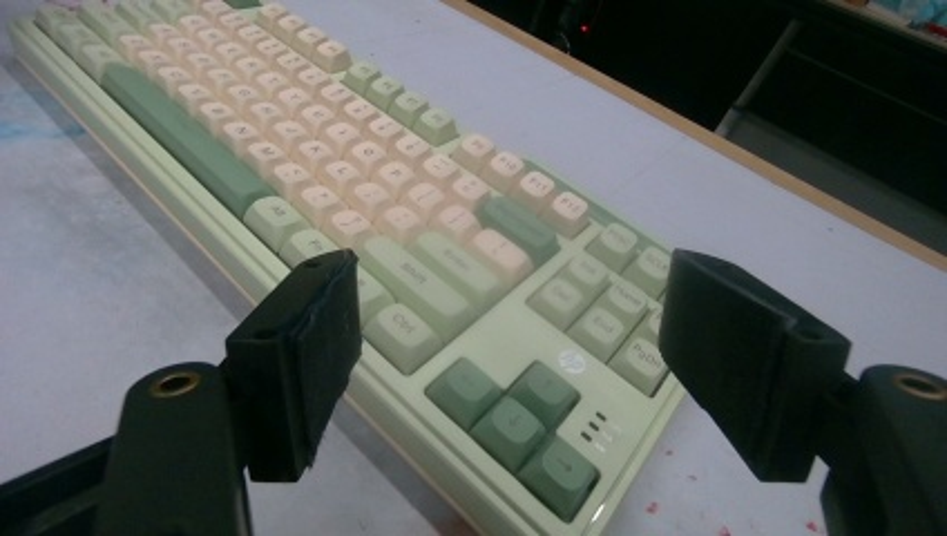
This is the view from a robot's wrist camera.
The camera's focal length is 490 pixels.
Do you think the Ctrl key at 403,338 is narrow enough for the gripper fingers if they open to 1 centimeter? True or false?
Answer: false
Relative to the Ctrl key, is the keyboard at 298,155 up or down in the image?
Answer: up
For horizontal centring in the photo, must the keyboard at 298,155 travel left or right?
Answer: right
